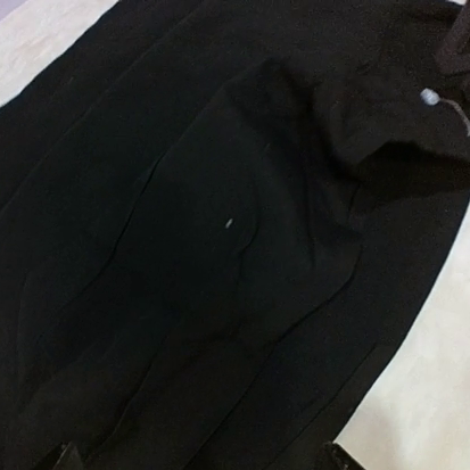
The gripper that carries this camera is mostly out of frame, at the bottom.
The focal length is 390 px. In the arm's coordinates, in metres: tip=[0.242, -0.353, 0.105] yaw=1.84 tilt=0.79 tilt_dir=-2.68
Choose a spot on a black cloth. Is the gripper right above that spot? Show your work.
Black cloth: at (165, 268)
Going straight down, the gripper lands at: (233, 436)
Gap right in the picture ≈ -0.037 m
Gap up in the picture ≈ 0.090 m
Picture right, in the arm's axes = (cos(yaw), sin(yaw)) = (cos(1.84), sin(1.84)) = (-0.266, 0.964)
Picture up, in the arm's axes = (-sin(yaw), cos(yaw)) = (-0.964, -0.266)
Move = gap right × picture right + gap up × picture up = -0.037 × (-0.266, 0.964) + 0.090 × (-0.964, -0.266) = (-0.077, -0.060) m
Target = tip + move = (0.242, -0.353) + (-0.077, -0.060) = (0.165, -0.413) m
Distance to move = √((-0.077)² + (-0.060)²) = 0.098 m
Lined up (within 0.02 m)? 0.098 ≥ 0.02, so no
